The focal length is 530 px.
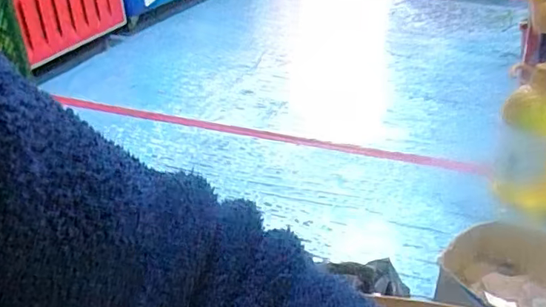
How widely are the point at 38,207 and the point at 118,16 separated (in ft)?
8.696

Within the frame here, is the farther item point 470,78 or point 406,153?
point 470,78

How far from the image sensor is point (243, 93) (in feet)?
6.569

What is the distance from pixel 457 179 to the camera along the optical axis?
137.6 centimetres

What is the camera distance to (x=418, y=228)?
125.7 cm

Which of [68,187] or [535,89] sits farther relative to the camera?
[535,89]

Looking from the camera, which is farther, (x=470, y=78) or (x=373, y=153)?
(x=470, y=78)

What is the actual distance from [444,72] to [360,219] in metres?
1.056

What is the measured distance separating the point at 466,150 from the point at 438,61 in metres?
0.778

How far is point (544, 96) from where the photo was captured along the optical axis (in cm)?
123.5

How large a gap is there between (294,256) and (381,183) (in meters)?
1.158

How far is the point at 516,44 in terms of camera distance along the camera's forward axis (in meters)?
2.178

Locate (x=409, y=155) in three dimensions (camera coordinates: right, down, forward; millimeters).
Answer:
(408, 4, 1563)

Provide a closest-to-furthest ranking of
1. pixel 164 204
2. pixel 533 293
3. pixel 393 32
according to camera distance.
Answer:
pixel 164 204 < pixel 533 293 < pixel 393 32

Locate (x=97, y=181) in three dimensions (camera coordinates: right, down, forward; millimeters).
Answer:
(-69, 11, 215)

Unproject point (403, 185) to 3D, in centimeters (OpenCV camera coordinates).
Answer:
(34.5, 8.2, 138.6)

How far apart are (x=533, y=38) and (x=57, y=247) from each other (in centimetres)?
185.2

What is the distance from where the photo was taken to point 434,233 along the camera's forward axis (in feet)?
4.025

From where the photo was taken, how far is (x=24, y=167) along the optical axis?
0.604 ft

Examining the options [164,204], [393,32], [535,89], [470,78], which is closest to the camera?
[164,204]

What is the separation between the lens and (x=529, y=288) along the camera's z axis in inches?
41.85

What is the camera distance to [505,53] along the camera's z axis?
215.6 cm

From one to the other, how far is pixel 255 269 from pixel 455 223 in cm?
109.7
